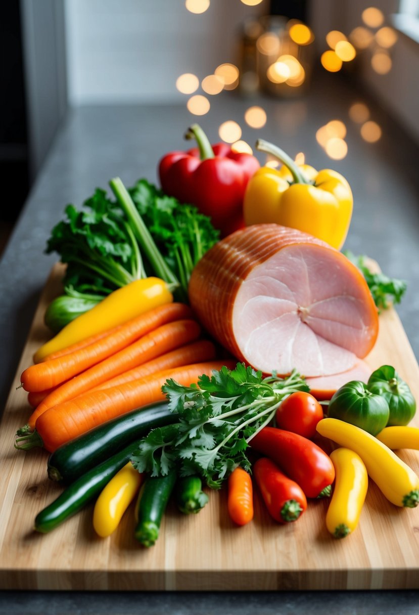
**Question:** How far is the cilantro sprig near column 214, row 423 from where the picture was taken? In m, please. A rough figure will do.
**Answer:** 0.79 m

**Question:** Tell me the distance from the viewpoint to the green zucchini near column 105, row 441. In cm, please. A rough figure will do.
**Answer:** 80 cm

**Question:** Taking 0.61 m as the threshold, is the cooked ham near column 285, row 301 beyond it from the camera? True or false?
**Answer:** true

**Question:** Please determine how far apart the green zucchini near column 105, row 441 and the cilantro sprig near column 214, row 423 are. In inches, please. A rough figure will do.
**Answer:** 3 in

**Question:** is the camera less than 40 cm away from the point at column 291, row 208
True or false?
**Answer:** false

